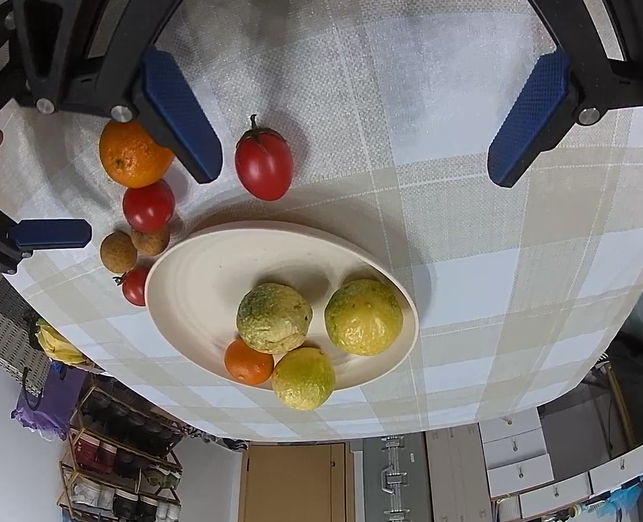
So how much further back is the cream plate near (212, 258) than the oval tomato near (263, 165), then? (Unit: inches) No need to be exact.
3
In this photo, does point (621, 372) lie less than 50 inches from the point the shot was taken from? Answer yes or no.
Yes
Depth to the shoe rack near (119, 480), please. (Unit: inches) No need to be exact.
52
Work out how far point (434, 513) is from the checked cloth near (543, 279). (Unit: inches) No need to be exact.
73
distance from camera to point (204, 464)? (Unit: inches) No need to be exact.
86
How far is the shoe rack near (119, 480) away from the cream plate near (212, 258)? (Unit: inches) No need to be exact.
83
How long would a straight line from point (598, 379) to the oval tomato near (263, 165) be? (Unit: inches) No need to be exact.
100
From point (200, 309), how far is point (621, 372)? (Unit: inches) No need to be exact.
40
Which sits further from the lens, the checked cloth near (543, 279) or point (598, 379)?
point (598, 379)
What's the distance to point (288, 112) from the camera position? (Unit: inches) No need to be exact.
6
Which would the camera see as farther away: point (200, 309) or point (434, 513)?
point (434, 513)
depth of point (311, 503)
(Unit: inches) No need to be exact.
81
